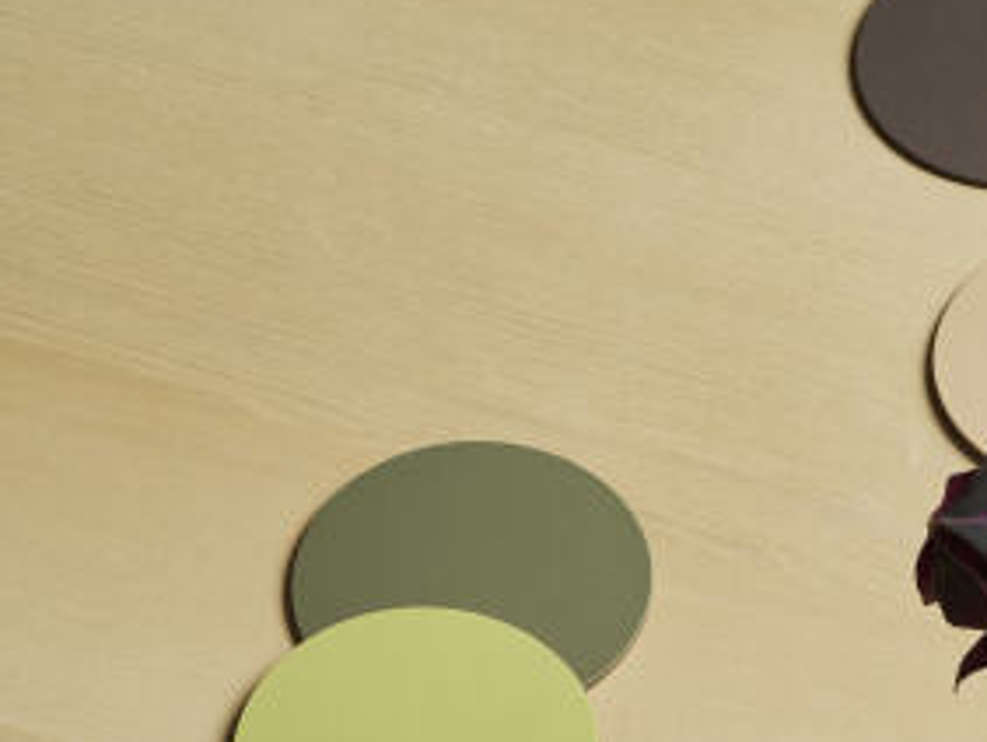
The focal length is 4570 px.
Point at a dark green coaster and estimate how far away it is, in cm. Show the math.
Pixel: (481, 547)
Opposite edges: (306, 530), (649, 565)
Apparent size = sqrt((649 - 306)^2 + (565 - 530)^2) = 345 px
Physical size ≈ 9.9 cm
Distance = focal length * physical size / apparent size = 4570 * 9.9 / 345 = 131.1 cm
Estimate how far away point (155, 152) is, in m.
1.410
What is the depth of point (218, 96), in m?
1.423
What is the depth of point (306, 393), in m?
1.348
